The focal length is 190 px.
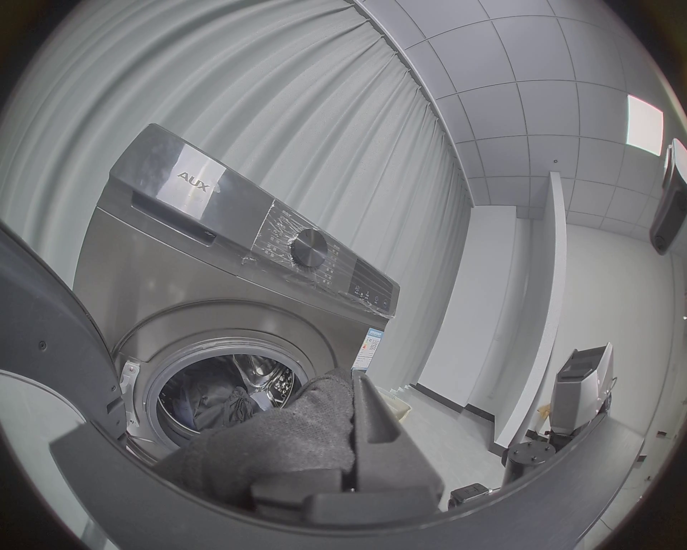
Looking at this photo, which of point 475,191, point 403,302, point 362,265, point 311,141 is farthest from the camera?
point 475,191

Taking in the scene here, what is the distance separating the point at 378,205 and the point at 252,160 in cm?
77.8

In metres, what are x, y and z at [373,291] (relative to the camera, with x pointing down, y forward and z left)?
(0.038, 0.402, -0.070)

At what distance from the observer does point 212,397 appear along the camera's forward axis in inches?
13.75

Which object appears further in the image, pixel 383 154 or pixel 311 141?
pixel 383 154

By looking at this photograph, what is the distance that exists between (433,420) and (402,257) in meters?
1.570

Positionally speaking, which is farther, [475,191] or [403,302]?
[475,191]

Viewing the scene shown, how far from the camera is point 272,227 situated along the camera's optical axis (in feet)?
0.817

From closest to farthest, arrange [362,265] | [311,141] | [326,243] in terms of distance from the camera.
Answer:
[326,243] < [362,265] < [311,141]

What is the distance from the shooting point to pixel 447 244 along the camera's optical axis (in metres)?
1.963

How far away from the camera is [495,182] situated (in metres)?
1.884

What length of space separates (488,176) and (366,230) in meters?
2.196

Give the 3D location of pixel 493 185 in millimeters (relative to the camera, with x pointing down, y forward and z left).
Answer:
(-1214, 1946, -2073)

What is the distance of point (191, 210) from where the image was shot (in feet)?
0.575

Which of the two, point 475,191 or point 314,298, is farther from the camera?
point 475,191

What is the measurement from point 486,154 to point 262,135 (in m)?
2.423

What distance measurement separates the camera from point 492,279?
2.024 meters

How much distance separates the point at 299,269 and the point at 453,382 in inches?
101.09

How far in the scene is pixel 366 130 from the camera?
98.1cm

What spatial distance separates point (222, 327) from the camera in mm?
235

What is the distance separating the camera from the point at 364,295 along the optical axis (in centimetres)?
38.0

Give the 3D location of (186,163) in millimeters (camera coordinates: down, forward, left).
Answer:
(-135, 164, 190)

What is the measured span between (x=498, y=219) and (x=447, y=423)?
8.963 feet
